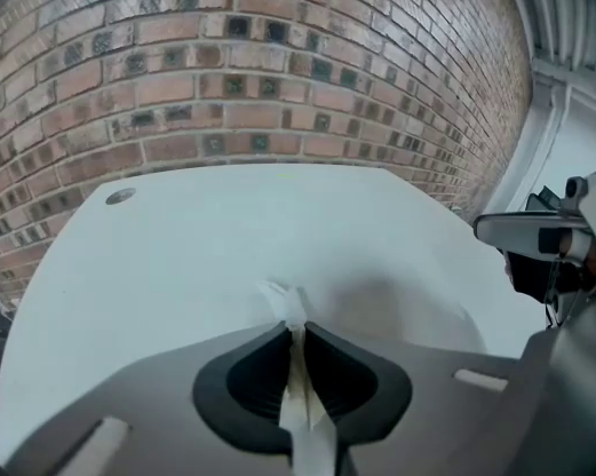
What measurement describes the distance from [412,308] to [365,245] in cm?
9.0

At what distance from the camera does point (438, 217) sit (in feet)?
1.04

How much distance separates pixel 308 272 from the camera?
16.2 centimetres

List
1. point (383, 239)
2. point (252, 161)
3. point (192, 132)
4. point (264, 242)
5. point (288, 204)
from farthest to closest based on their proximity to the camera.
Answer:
1. point (252, 161)
2. point (192, 132)
3. point (288, 204)
4. point (383, 239)
5. point (264, 242)

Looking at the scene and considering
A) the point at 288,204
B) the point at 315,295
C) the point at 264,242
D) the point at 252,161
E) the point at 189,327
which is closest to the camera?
the point at 189,327

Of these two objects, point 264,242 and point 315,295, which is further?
point 264,242

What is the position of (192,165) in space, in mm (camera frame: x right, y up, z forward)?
(-228, 158, 322)

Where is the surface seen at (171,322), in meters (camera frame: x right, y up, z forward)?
(-0.096, -0.064, 0.105)

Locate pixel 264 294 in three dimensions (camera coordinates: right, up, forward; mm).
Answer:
(-28, -48, 139)

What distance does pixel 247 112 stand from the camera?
0.30 meters

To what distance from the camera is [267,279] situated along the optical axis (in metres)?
0.15

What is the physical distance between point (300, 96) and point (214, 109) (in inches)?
7.24

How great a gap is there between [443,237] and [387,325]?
9.30 inches

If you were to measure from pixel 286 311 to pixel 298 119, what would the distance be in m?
0.40

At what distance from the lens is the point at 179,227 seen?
0.18m

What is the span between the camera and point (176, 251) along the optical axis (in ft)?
0.51

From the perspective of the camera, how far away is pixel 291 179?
0.33 m

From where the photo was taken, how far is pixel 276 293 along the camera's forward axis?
0.458ft

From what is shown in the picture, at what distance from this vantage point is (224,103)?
0.27 m

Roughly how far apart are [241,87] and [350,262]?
371 mm

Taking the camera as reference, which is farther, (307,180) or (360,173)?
(360,173)

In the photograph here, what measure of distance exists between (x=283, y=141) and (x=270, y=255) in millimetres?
316

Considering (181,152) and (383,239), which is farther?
(181,152)
